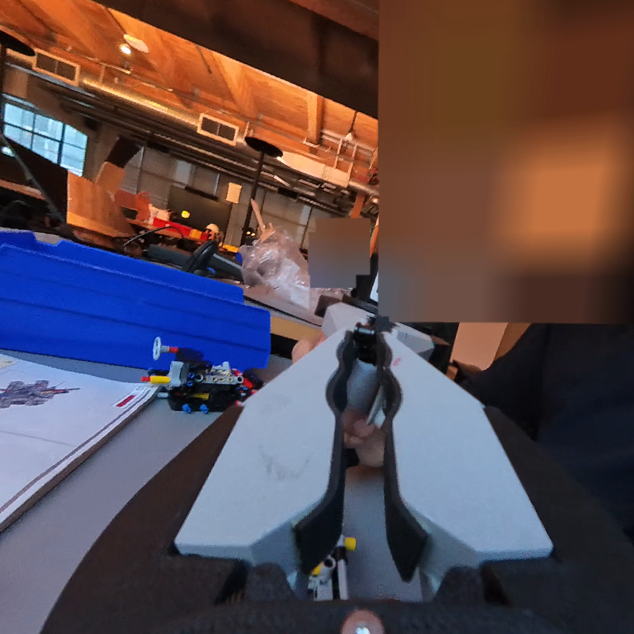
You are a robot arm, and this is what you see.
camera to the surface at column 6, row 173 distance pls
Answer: That's 339.3cm.
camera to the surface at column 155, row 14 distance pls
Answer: That's 400.0cm.
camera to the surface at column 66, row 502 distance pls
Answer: That's 21.9cm.
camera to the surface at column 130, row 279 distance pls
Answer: That's 42.9cm.
